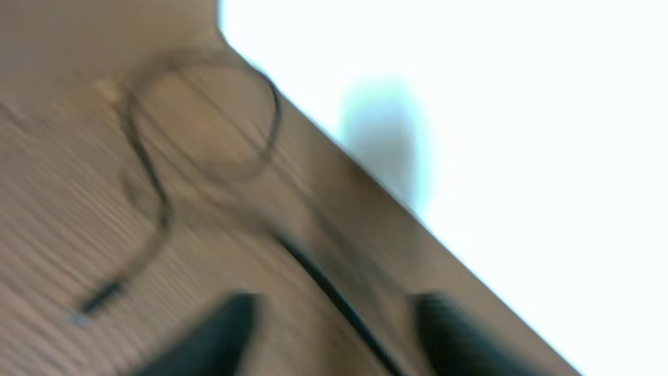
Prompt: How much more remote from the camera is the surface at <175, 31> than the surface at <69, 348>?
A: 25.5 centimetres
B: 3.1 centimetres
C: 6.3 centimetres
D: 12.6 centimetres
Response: D

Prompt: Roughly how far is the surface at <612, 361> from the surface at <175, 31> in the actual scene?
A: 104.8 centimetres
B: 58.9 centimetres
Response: B

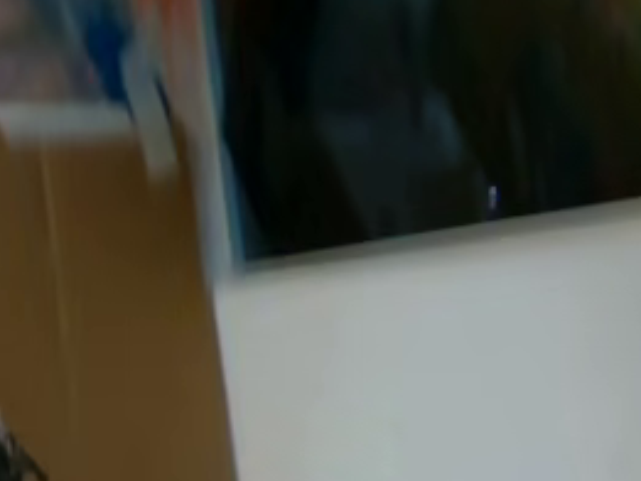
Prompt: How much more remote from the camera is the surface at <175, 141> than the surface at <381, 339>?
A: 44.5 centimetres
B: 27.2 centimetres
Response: B

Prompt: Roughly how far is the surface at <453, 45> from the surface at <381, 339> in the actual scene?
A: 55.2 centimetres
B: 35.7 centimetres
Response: B

